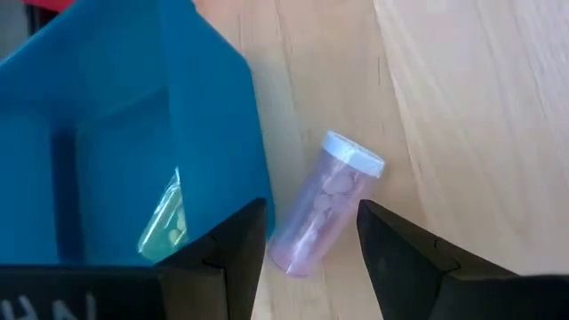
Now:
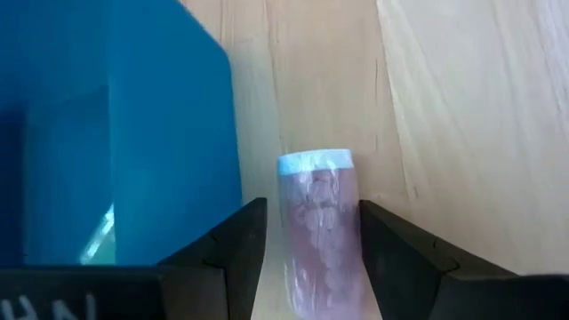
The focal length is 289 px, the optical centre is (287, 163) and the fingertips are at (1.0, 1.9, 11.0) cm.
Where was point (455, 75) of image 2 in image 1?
[451, 68]
